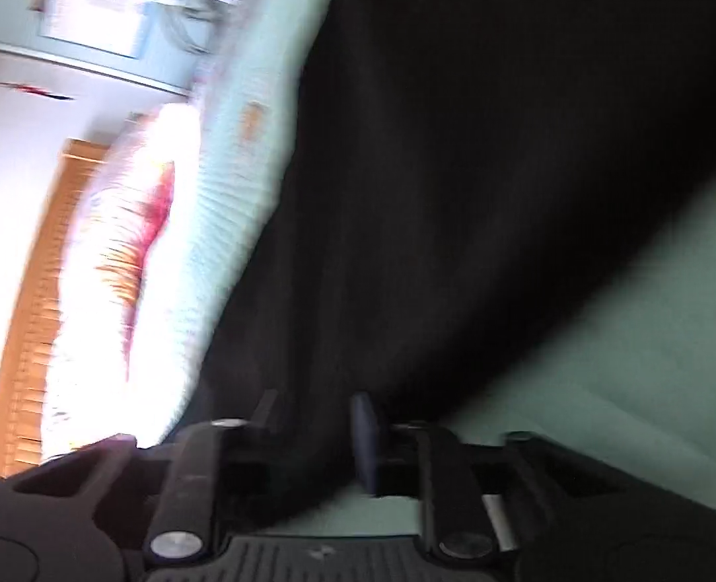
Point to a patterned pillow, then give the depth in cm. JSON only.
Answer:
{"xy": [112, 264], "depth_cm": 137.8}

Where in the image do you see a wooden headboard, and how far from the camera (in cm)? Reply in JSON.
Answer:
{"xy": [26, 317], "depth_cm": 153.0}

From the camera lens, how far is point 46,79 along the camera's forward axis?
2257 mm

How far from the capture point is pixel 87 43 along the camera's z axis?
91.30 inches

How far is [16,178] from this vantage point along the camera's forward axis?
1902mm

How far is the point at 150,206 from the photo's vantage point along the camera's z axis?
1549mm

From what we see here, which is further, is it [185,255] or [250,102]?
[185,255]

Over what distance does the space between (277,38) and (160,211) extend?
1.139 meters

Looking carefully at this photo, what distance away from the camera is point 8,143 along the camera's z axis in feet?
6.394

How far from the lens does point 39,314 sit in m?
1.559

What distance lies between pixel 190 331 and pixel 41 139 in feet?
7.057

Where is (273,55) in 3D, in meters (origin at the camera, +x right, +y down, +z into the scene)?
(-0.108, -0.308, 0.589)

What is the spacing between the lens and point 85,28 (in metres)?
2.229

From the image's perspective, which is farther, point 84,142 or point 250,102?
point 84,142

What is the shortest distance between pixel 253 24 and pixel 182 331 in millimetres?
611

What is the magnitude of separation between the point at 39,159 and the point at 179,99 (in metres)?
1.009

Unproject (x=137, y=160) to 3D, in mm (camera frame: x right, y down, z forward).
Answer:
(-785, -471, 1603)

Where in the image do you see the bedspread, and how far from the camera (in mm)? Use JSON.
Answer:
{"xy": [687, 383], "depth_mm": 95}

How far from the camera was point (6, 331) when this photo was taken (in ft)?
4.844

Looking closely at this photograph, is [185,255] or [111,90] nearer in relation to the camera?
[185,255]
